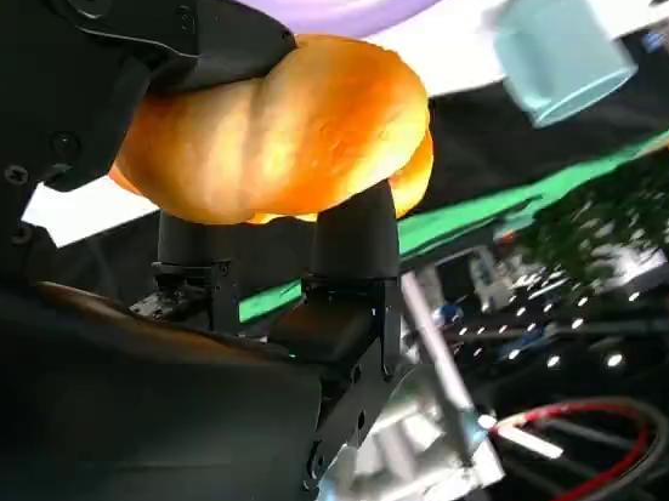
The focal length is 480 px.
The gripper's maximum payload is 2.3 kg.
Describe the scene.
A black robotic gripper holds a shiny, orange-brown item that looks like bread, near a purple plate and a pale blue mug. The view is tilted, with a black surface and a green strip running diagonally across it. The blurry background shows greenery, bright lights and a curved red object.
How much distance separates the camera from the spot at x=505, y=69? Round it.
roughly 15 in
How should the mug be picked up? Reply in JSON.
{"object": "mug", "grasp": "around the sides or by the rim", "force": "gentle but firm", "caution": "keep it upright in case it holds liquid"}
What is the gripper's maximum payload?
2.3 kg
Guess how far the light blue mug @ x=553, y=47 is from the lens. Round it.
roughly 14 in
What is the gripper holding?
An orange-brown, bread-like object
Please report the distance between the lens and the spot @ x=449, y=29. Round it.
roughly 15 in
